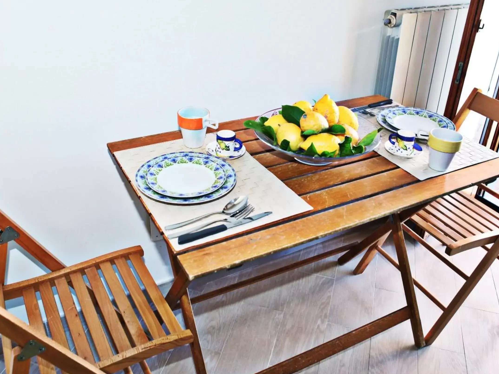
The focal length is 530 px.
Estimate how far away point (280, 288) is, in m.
1.928
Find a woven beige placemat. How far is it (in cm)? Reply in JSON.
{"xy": [245, 185], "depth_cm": 131.7}
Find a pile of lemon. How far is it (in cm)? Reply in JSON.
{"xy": [316, 126], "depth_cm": 135.2}
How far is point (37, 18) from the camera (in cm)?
136.7
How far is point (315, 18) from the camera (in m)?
1.770
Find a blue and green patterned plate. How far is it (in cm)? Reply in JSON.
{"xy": [186, 200], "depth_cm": 123.6}
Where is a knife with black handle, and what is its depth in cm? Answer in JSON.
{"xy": [217, 228], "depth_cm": 115.5}
